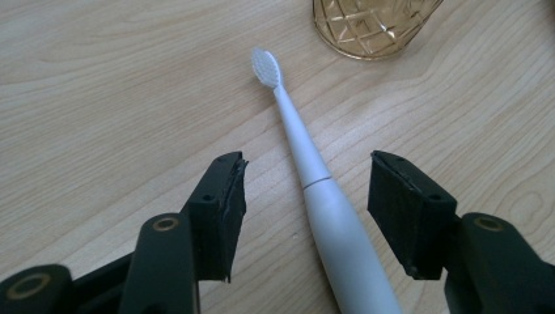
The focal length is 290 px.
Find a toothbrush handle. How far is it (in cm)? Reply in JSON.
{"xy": [363, 291], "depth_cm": 12.0}
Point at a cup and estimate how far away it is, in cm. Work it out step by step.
Location: (367, 28)
Edges: (317, 30), (419, 30)
Apparent span = 419 - 317 = 102 px
Real span ≈ 5.8 cm
Distance from the camera = focal length * real span / apparent span = 290 * 5.8 / 102 = 16.5 cm
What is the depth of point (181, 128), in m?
0.159
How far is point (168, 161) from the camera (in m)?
0.153
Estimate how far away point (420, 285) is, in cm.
14.0
